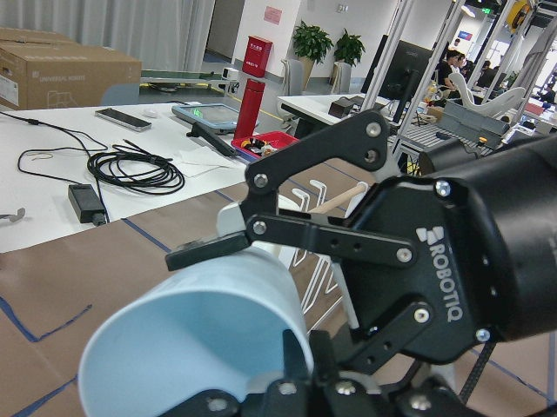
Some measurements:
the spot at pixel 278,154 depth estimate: 6.2 in
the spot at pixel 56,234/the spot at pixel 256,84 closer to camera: the spot at pixel 56,234
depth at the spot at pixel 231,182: 44.9 in
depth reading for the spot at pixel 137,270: 23.9 in
